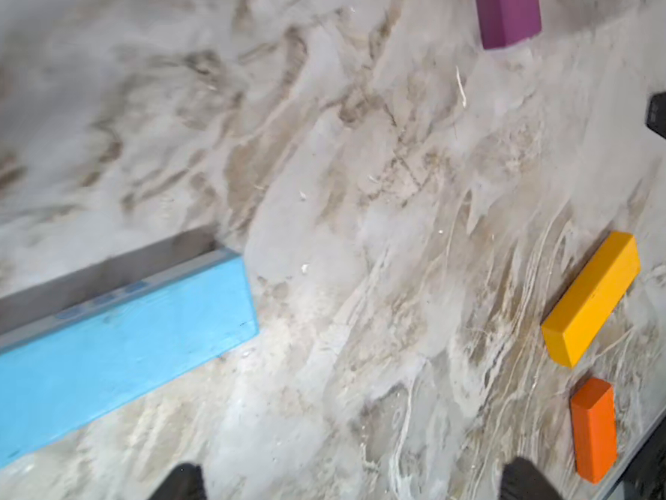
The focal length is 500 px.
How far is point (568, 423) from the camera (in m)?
0.339
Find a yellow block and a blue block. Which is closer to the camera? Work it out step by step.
Yellow block: pixel (576, 320), depth: about 30.0 cm
Blue block: pixel (21, 389), depth: about 13.4 cm
Compare the depths: 13.4 < 30.0
Closer: blue block
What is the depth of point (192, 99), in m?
0.165
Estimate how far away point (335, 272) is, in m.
0.209
